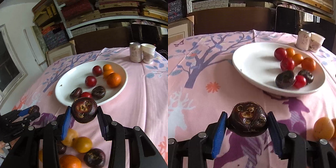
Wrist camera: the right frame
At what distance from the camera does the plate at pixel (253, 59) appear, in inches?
The plate at pixel (253, 59) sits about 12.2 inches away.
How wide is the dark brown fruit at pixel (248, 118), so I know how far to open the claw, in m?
0.040 meters wide.
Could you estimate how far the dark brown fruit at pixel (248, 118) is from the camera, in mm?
About 105 millimeters from the camera.
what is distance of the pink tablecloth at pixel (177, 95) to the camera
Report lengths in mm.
207 millimeters or so.
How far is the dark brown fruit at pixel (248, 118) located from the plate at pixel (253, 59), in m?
Looks like 0.236 meters.
